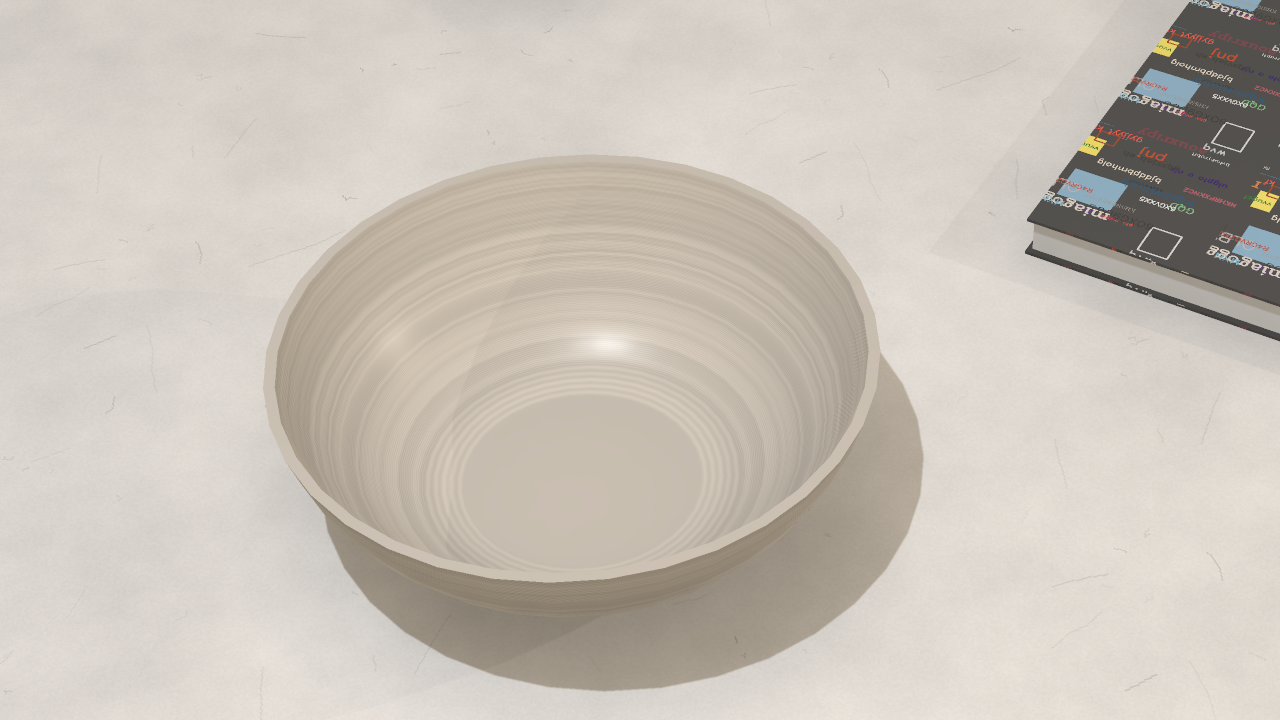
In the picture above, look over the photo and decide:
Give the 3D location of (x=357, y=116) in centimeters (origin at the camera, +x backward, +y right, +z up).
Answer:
(-86.0, -9.0, 7.8)

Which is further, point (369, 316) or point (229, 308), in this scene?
point (229, 308)

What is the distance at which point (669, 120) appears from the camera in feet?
2.794

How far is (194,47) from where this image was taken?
891 millimetres

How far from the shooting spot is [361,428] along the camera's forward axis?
731 mm

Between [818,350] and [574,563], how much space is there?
88 mm

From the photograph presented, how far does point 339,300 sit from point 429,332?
0.103ft

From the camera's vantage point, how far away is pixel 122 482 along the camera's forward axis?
74.8 cm

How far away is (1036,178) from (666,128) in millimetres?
117

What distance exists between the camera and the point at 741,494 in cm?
72.5

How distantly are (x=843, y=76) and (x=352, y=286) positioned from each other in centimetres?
20.2

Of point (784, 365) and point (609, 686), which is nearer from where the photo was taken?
point (609, 686)

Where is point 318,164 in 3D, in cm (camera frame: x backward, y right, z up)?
(-84.4, -10.0, 6.1)

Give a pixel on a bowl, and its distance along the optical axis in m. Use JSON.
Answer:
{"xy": [572, 381], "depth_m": 0.761}

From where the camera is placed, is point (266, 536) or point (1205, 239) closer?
point (266, 536)

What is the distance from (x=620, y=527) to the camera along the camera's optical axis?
72.1 cm

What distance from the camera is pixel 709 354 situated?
29.76 inches

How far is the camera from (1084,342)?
0.770 metres
